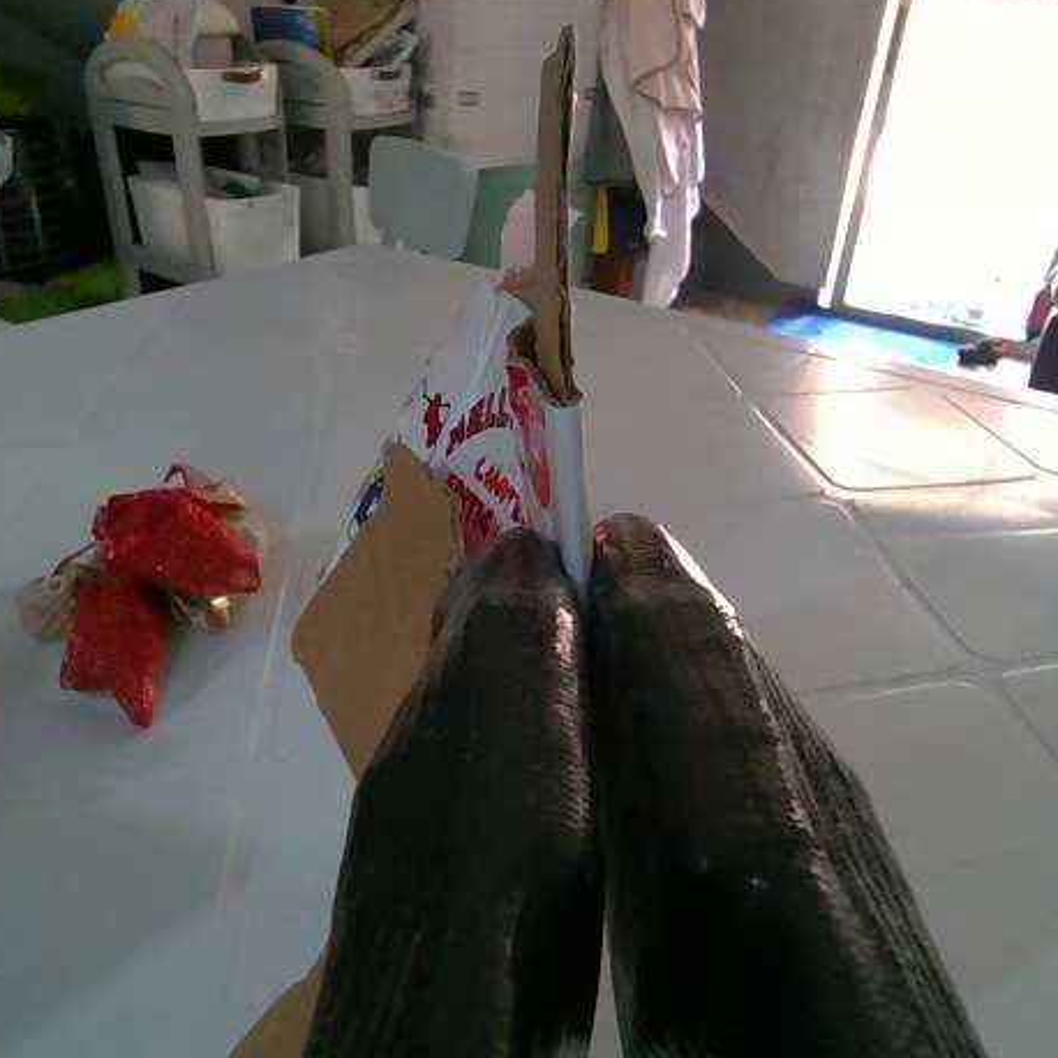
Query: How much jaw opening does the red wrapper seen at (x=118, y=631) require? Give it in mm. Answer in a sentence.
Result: I'd estimate 26 mm.
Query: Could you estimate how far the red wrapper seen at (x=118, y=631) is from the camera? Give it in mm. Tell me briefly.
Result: 262 mm, roughly.
